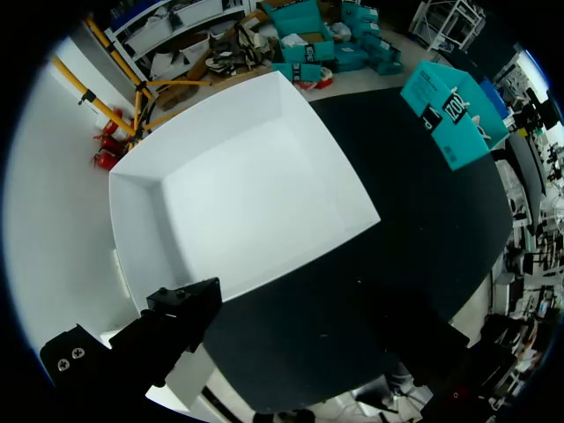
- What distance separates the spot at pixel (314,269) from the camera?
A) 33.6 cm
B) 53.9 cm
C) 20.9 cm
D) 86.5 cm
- A
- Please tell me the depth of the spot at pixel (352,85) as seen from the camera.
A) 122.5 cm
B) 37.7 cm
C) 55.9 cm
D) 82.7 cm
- A
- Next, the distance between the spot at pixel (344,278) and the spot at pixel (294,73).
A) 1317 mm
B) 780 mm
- A
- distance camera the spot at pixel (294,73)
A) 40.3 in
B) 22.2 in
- A
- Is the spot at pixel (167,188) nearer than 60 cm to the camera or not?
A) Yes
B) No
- A
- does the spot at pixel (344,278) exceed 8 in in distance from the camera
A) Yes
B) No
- A
